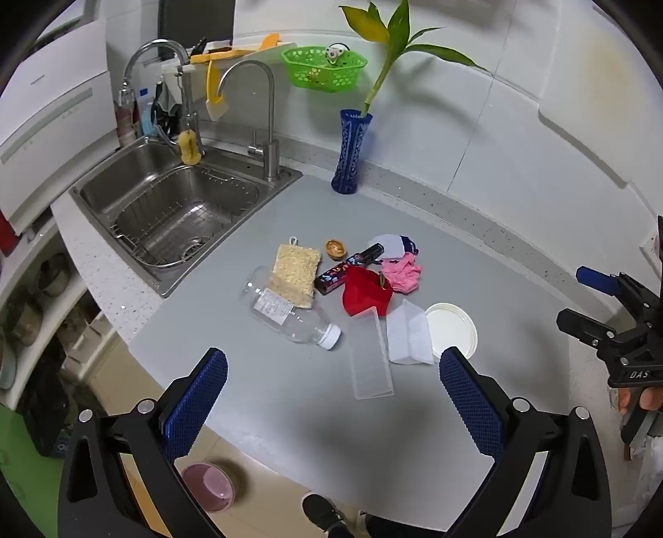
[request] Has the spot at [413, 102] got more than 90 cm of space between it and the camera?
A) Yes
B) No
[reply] B) No
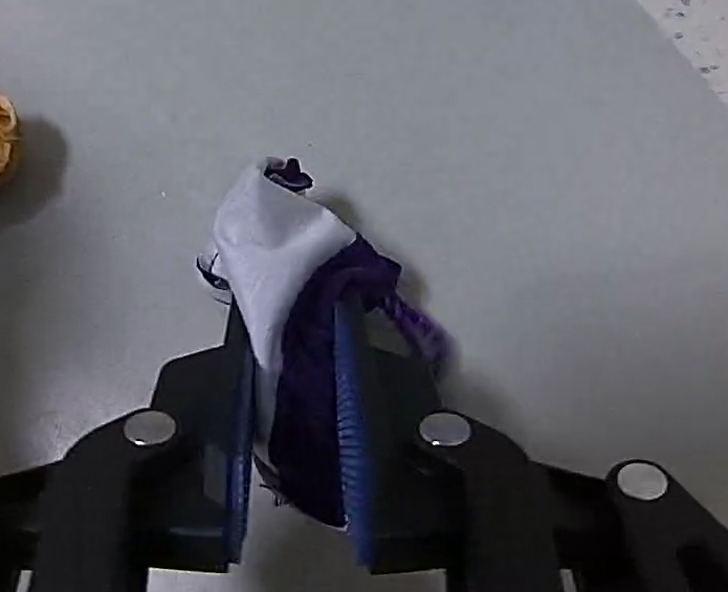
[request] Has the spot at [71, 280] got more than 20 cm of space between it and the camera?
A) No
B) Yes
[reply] A) No
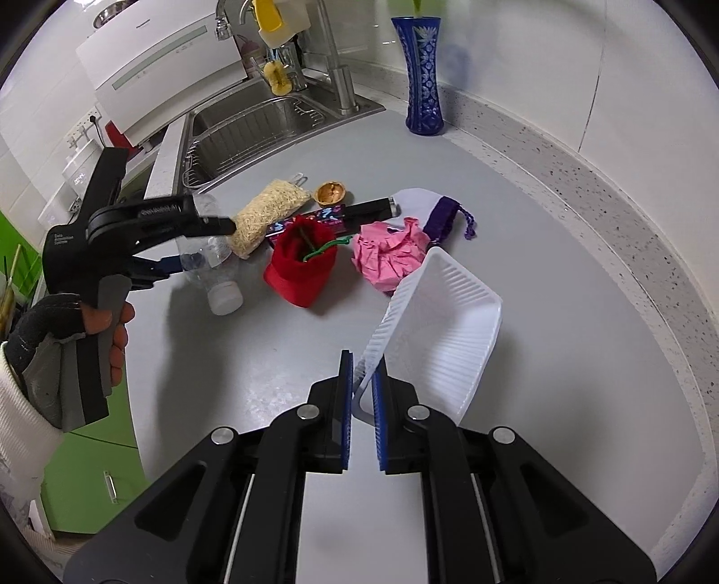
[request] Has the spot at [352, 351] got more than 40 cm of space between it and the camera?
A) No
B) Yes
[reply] A) No
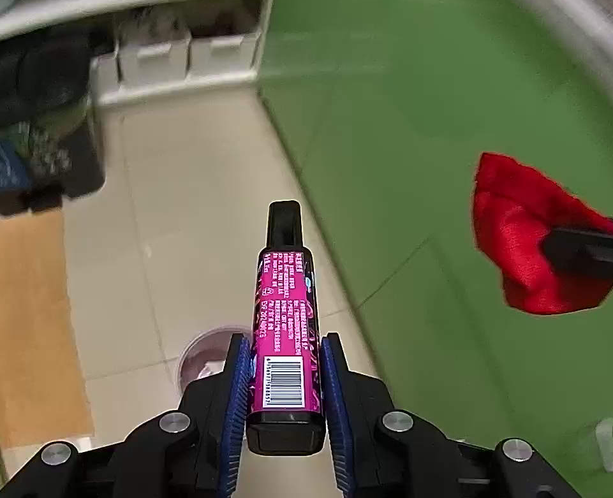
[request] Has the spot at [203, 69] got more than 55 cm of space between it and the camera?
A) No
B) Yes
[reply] B) Yes
